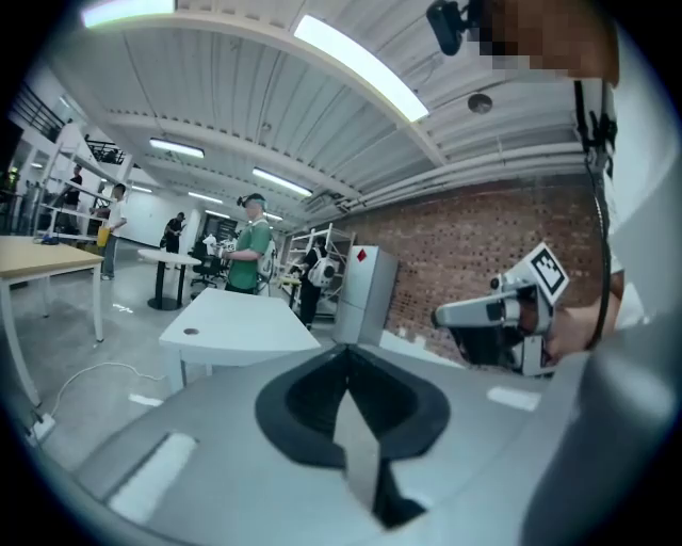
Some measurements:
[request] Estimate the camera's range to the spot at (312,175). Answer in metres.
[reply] 2.510
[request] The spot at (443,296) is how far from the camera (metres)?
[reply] 1.610
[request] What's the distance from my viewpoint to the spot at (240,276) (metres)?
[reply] 1.178
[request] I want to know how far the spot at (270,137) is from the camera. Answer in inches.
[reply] 71.8
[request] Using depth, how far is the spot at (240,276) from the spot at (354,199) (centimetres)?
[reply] 230.5
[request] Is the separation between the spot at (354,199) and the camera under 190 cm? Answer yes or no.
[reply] No.
